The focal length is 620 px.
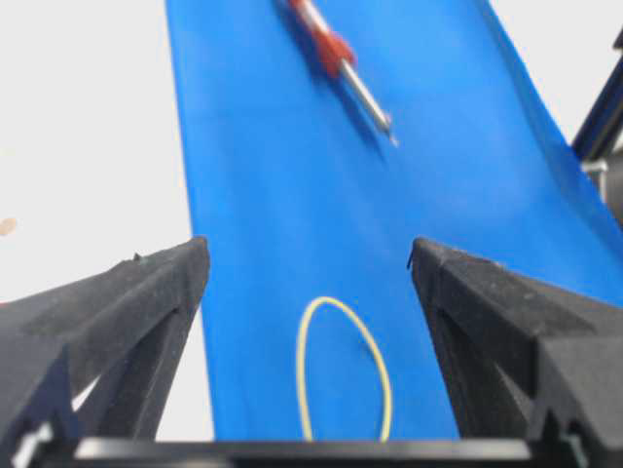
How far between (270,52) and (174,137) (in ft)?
0.399

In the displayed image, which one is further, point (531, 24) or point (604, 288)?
point (531, 24)

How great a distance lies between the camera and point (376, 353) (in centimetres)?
36.1

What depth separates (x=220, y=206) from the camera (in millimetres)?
431

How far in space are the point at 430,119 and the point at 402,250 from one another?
0.121 metres

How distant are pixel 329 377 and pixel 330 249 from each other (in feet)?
0.317

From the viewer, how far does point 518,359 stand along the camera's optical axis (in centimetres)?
8.9

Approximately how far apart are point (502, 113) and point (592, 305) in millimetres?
422

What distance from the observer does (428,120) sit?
477mm

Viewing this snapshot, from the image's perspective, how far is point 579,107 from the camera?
1.670 ft

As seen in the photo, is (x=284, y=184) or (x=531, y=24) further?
(x=531, y=24)

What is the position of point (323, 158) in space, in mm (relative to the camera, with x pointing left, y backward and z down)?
(-18, -464, -54)

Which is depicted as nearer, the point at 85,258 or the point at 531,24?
the point at 85,258

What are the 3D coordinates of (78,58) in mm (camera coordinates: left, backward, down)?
(178, -496, -138)

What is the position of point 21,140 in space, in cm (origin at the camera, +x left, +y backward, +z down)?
(19.7, -43.8, -6.3)

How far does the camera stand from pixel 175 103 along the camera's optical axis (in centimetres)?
48.0

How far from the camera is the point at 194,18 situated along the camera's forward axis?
52.6 cm

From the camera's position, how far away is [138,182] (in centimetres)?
43.2

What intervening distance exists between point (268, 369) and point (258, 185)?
0.145 m

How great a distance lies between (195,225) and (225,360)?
0.336ft

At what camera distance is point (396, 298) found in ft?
1.298
